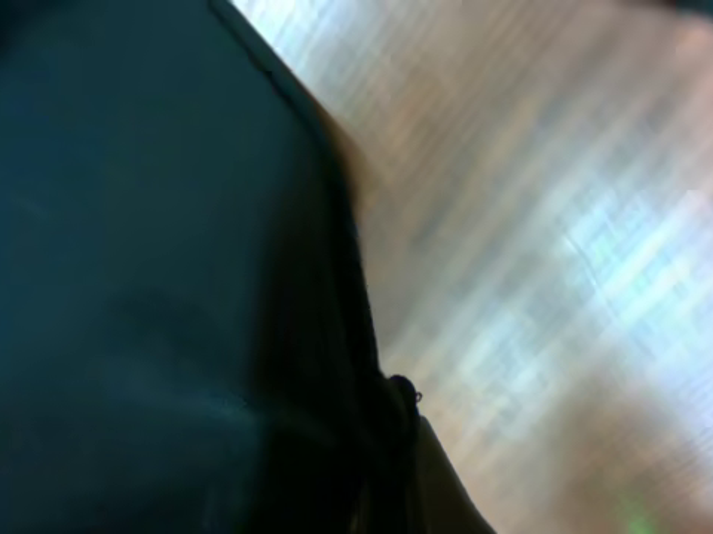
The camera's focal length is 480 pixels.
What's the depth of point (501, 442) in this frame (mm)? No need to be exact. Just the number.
168
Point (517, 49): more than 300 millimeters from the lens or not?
no
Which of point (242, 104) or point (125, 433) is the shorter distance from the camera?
point (242, 104)
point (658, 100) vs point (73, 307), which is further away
point (73, 307)
